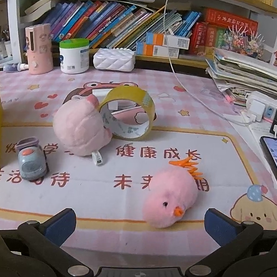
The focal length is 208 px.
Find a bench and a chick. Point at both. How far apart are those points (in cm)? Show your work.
Bench: at (202, 107), depth ~ 46.5 cm
Chick: at (170, 199), depth ~ 21.3 cm
Offset in the image plane ~ 20.4 cm
Depth offset = 46.5 - 21.3 = 25.2 cm
Total distance = sqrt(offset in the image plane**2 + depth offset**2) = sqrt(20.4**2 + 25.2**2) = 32.4 cm
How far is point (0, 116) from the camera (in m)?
0.359
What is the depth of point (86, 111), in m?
0.266
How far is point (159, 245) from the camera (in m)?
0.217
